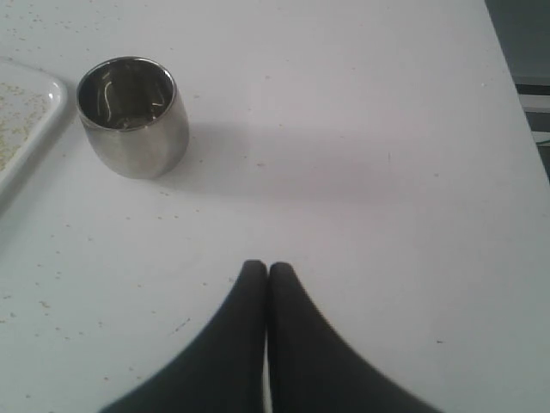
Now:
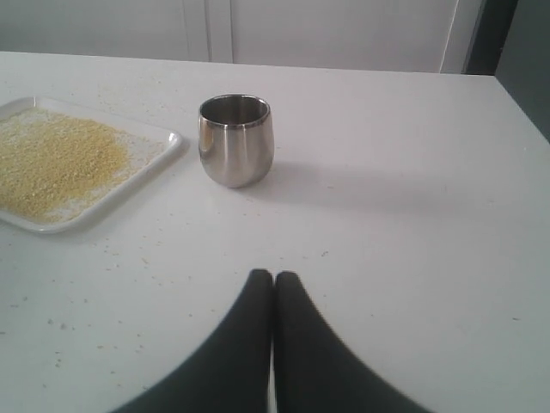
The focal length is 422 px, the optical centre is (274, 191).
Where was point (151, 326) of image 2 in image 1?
[64, 400]
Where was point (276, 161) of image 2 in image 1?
[194, 122]
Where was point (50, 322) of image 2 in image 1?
out of view
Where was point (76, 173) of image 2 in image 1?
out of view
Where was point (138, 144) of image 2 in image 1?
[10, 105]
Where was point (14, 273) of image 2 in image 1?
out of view
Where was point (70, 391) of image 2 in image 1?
out of view
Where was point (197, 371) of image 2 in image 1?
on the gripper
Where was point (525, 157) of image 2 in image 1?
[478, 101]
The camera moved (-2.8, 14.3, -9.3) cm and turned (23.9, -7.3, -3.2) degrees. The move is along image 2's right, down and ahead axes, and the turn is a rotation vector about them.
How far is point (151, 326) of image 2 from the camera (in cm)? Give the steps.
In image 1: (64, 400)
Lens distortion: small
Corrected for the turn = (64, 400) rotated by (-23.9, 7.3, 3.2) degrees = (45, 651)
Disparity in y = 651 - 326 = 325 px
Pixels from centre = 651 - 191 = 460 px
Depth = (focal length · move down - pixels from centre · move ahead) / disparity = (422 · 14.3 - 460 · (-9.3)) / 325 = (6034.6 - (-4278)) / 325 = 10312.6 / 325 = 31.7 cm
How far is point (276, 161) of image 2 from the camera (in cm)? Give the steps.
In image 1: (194, 122)
Lens distortion: small
Corrected for the turn = (194, 122) rotated by (-23.9, 7.3, 3.2) degrees = (247, 298)
Disparity in y = 298 - 161 = 137 px
Pixels from centre = 298 - 191 = 107 px
Depth = (focal length · move down - pixels from centre · move ahead) / disparity = (422 · 14.3 - 107 · (-9.3)) / 137 = (6034.6 - (-995.1)) / 137 = 7029.7 / 137 = 51.3 cm
